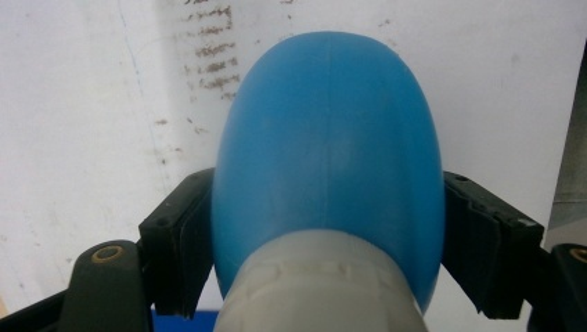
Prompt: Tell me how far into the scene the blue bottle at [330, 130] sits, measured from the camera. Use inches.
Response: About 2.8 in.

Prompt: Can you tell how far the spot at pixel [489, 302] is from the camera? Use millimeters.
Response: About 75 mm.

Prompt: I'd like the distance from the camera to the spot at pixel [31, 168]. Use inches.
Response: About 10.1 in.

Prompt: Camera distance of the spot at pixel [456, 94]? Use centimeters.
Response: About 20.2 cm.

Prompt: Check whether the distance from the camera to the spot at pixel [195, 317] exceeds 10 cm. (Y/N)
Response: Y.

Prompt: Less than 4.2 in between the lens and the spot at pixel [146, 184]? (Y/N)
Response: N.

